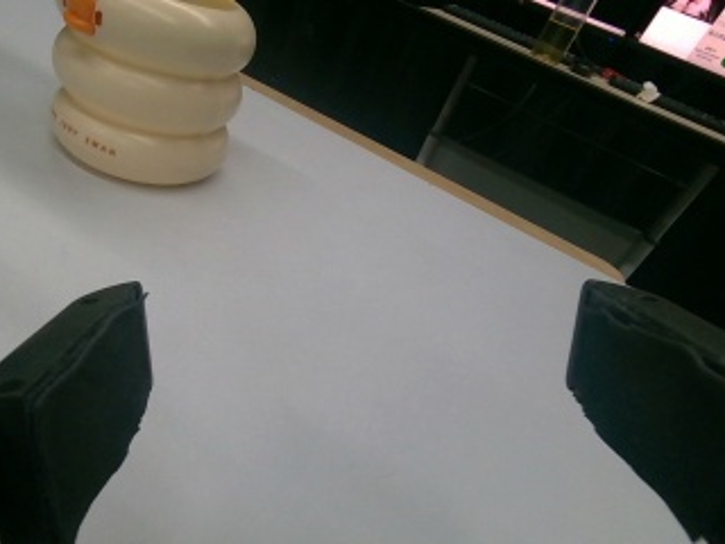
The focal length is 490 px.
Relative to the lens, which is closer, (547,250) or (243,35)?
(243,35)

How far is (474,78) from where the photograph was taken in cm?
167.8

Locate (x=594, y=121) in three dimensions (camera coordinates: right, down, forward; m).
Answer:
(0.730, -0.479, 1.635)

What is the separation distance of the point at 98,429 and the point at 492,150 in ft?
6.010

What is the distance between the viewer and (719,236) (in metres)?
1.666

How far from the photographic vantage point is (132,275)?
213 mm

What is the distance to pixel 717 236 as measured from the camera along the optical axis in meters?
1.665

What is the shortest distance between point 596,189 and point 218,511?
1800mm

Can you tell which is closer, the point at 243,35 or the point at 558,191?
the point at 243,35

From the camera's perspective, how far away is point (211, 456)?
161 mm

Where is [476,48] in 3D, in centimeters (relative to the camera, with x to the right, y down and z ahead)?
(25.7, -51.0, 115.0)

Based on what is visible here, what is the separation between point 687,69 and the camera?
4.768 feet

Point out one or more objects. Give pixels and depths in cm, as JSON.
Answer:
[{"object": "cup", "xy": [146, 96], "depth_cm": 23.7}]

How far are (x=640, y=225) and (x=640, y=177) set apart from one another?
16.0cm

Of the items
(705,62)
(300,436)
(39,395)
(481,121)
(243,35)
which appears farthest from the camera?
(481,121)

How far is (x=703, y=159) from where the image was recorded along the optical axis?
3.556ft

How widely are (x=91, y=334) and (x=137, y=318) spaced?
0.046 feet

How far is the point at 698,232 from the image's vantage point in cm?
164.0
